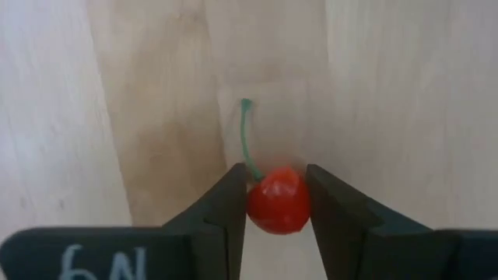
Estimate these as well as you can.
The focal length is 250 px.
> Which of the small red cherry @ (278, 204) or the green stem @ (243, 135) has the larger y coordinate if y increases upward in the image?
(1) the small red cherry
(2) the green stem
2
> If the items were numbered upward starting from the bottom of the picture, which of the small red cherry @ (278, 204) or the green stem @ (243, 135) gets the smaller number?
(1) the green stem
(2) the small red cherry
2
